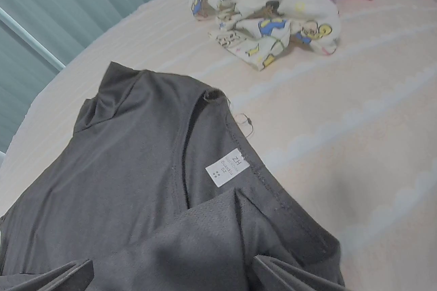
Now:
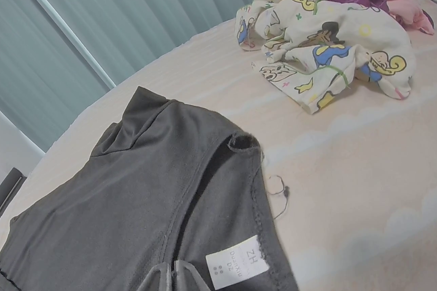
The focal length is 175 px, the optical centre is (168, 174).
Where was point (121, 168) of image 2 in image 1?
[112, 134]
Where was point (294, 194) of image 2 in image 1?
[254, 122]
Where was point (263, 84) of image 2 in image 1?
[220, 50]
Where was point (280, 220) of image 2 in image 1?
[250, 137]
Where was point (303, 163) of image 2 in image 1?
[257, 103]
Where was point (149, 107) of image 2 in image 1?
[122, 79]
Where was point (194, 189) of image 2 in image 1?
[185, 131]
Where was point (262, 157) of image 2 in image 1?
[229, 103]
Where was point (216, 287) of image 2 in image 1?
[218, 185]
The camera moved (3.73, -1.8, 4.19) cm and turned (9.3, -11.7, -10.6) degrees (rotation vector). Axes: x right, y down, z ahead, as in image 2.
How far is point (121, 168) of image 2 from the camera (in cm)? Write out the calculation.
In image 1: (112, 134)
Lens distortion: small
With the camera's turn undone = (112, 134) rotated by (-9.3, 11.7, 10.6) degrees = (155, 158)
Parallax in x = 155 - 121 = 34 px
Pixels from centre = 155 - 168 = -13 px
Depth = (focal length * move right - pixels from centre * move ahead) / parallax = (175 * 3.73 - (-13) * 4.19) / 34 = (652.75 - (-54.47)) / 34 = 707.22 / 34 = 20.8 cm
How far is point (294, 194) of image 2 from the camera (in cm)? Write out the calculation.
In image 1: (254, 122)
Lens distortion: too large to triangulate
Depth by eye: about 8.8 cm
